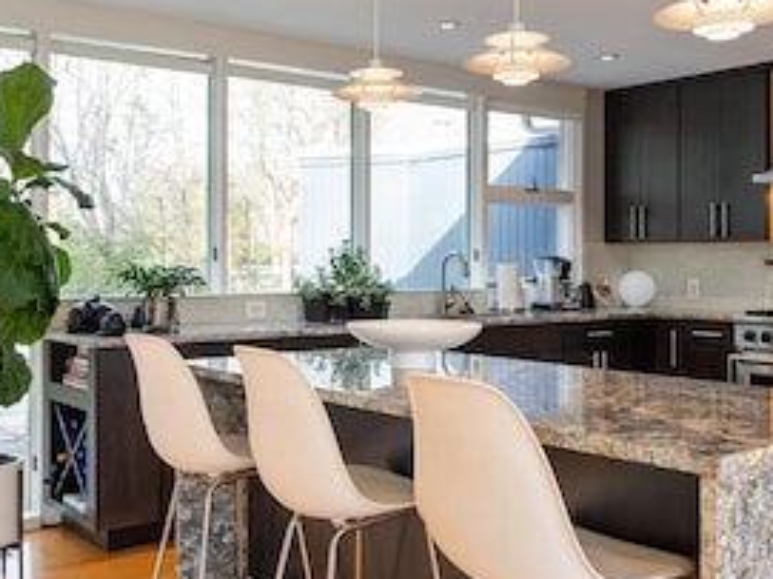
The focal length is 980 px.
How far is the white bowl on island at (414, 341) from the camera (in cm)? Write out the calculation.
Edges: (346, 328), (481, 328)
Real size: about 39.4 cm
Size in pixels = 481 - 346 = 135 px
Depth = focal length * real size / size in pixels = 980 * 39.4 / 135 = 286.0 cm
